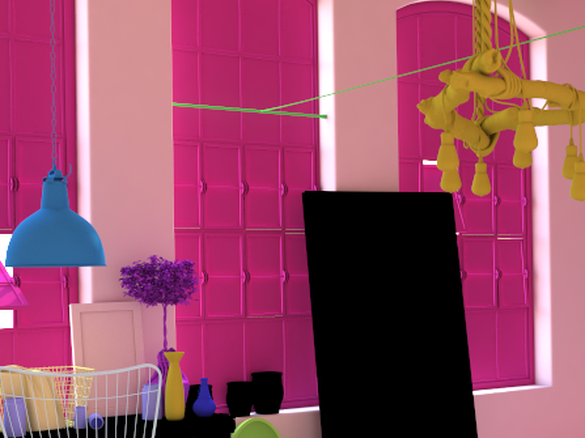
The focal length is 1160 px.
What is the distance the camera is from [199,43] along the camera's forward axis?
7747 millimetres

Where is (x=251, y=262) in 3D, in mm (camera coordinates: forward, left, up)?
(7877, 270, -293)

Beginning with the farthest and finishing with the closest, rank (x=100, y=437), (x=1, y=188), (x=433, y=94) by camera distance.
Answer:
(x=433, y=94) → (x=1, y=188) → (x=100, y=437)

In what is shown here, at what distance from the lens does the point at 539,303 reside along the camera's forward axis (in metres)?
9.17

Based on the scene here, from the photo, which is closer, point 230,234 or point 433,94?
point 230,234

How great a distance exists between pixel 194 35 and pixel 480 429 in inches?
141

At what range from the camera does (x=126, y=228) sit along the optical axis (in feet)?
23.5

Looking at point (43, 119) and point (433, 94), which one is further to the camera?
point (433, 94)

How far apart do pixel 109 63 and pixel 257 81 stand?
118 centimetres

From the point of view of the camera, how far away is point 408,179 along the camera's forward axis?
863 centimetres

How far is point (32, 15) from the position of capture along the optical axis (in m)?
7.16

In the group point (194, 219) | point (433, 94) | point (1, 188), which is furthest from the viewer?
point (433, 94)

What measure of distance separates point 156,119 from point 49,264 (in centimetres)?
160

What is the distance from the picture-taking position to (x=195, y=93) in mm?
7720

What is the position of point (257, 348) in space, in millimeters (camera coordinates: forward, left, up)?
(7874, 236, -878)

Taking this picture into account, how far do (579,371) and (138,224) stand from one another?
13.1 feet

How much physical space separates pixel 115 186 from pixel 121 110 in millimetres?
465

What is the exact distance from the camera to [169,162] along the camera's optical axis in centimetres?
735

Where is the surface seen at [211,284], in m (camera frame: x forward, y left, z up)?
(7.71, 0.53, -0.43)

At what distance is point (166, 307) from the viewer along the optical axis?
729 cm

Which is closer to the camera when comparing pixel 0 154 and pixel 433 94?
pixel 0 154

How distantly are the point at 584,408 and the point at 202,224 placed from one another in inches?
144

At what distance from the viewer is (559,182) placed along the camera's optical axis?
30.1 ft
